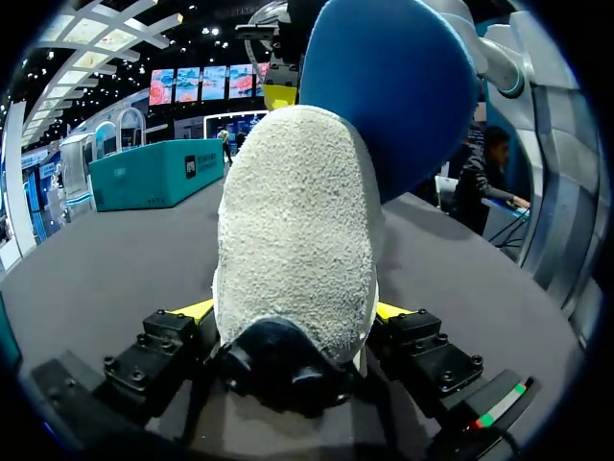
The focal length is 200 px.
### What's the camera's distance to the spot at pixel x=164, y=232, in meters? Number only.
0.258

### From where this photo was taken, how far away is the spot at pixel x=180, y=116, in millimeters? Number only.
4250

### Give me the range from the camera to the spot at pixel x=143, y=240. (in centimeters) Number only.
23.1

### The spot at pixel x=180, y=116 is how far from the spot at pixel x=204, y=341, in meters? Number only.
6.177

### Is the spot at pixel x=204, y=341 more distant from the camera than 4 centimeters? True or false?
True.

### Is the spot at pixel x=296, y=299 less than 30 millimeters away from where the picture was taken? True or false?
False.

